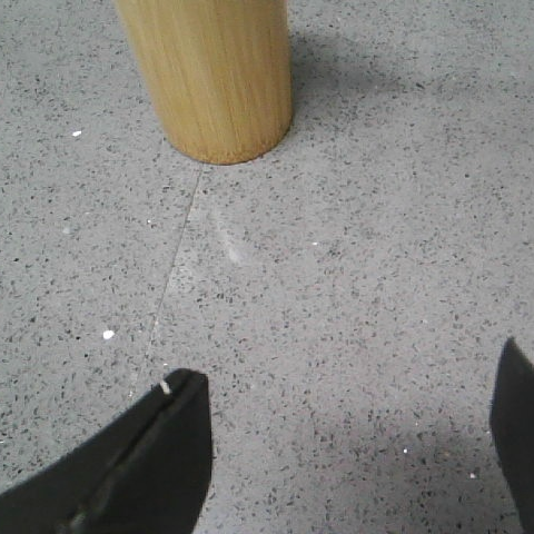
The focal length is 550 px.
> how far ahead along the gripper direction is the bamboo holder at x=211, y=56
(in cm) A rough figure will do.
approx. 17 cm
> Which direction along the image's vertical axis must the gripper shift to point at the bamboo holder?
up
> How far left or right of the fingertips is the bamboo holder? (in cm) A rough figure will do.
left by 6 cm
